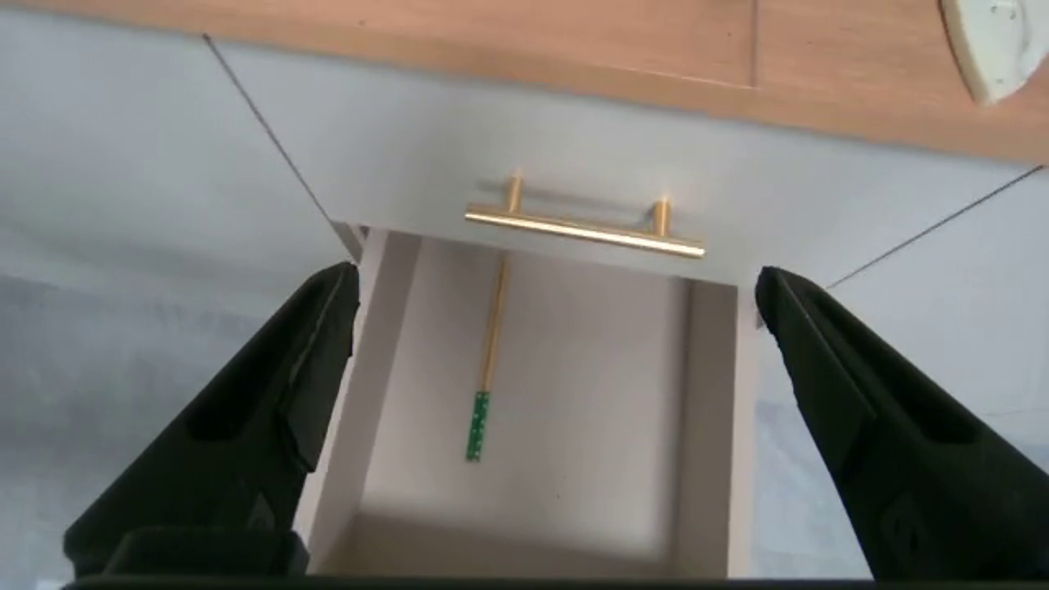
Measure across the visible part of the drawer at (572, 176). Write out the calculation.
Actual span ≈ 44.0 cm
Edge pixels: (273, 129), (921, 231)
Span in pixels = √((921 - 273)² + (231 - 129)²) = 656 px
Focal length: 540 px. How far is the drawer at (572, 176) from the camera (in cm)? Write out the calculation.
Distance = focal length × actual span / span in pixels = 540 × 44.0 / 656 = 36.2 cm
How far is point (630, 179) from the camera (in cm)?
34.9
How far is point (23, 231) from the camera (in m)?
0.643
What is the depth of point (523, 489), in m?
0.570
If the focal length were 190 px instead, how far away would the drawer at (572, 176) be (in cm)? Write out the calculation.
Distance = focal length × actual span / span in pixels = 190 × 44.0 / 656 = 12.7 cm
